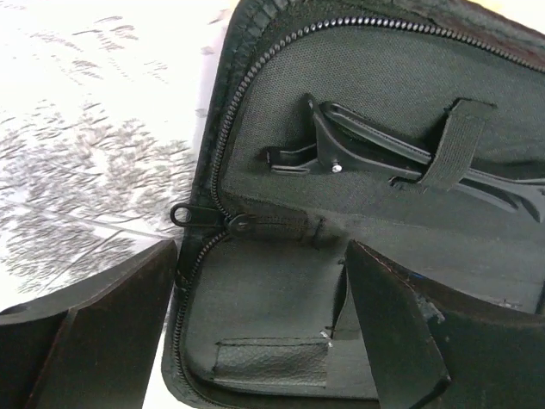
Estimate depth: the surface at column 432, row 146. Measure in metres.
It's 0.137 m away.

Please report the distance between the lens and the surface at column 169, row 240. Measure in metres.
Approximately 0.141 m.

Is the surface at column 24, row 312 more remote from the camera than the surface at column 352, row 226?
No.

distance from camera to the surface at column 380, row 244? Measure in metres.
0.159 m from the camera.

Depth reading at the surface at column 141, row 230? Measure in metres.
Around 0.142 m.

distance from camera to the surface at column 205, row 110? Measure in metres.
It's roughly 0.126 m from the lens.

